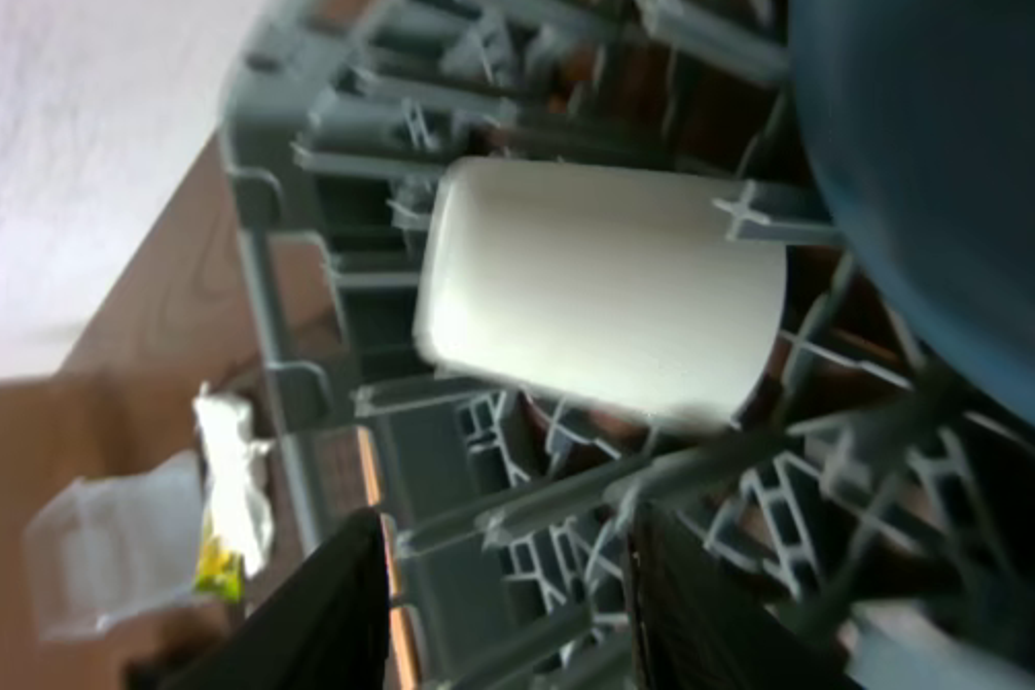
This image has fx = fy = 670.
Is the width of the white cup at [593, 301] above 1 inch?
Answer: Yep.
